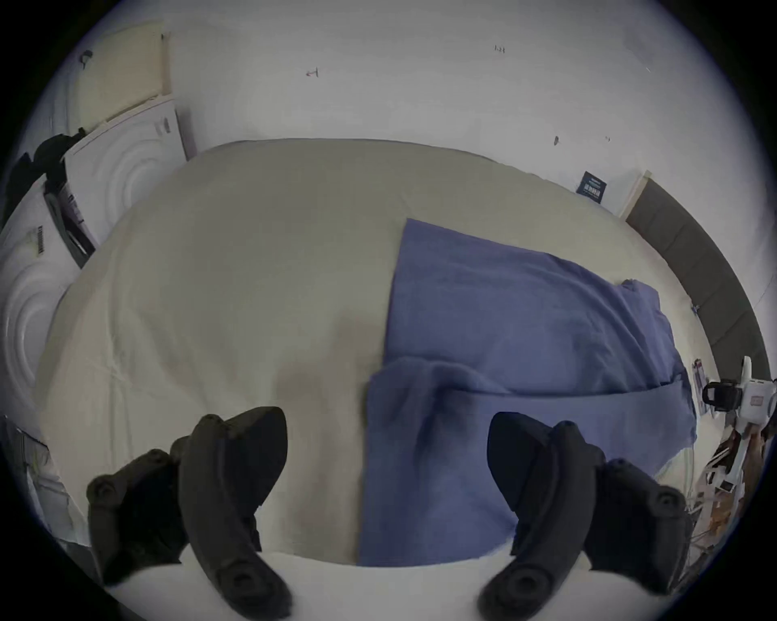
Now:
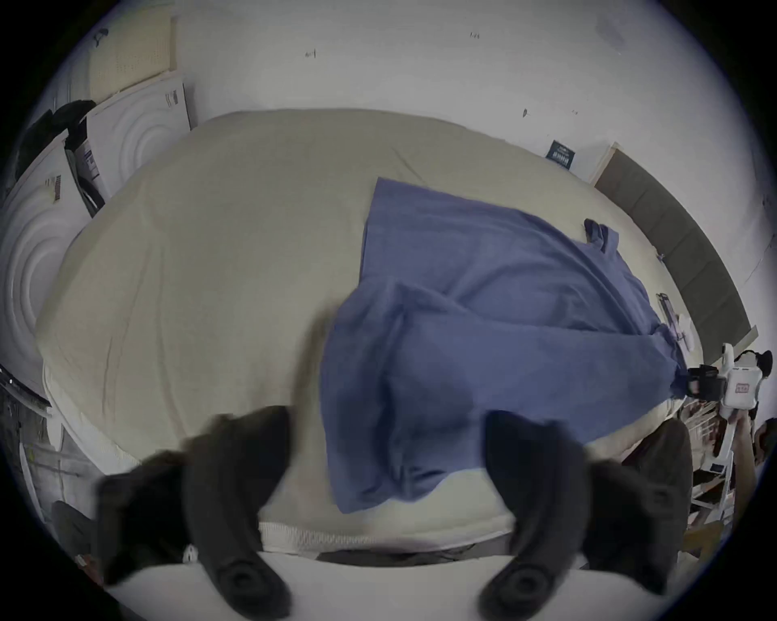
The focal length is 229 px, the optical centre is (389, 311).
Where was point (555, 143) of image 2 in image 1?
[586, 175]
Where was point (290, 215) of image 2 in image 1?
[251, 394]
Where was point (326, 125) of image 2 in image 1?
[325, 168]
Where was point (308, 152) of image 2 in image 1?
[289, 228]
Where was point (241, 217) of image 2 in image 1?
[192, 378]
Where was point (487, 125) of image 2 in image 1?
[516, 154]
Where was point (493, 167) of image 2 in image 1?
[538, 231]
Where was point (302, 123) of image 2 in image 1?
[297, 163]
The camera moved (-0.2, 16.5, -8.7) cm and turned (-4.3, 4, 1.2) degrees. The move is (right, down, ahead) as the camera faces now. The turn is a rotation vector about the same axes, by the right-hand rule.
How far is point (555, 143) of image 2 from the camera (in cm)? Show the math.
In image 1: (586, 175)
Lens distortion: too large to triangulate
Depth: about 76.8 cm
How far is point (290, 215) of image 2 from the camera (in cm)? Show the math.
In image 1: (251, 394)
Lens distortion: too large to triangulate
Depth: about 23.3 cm
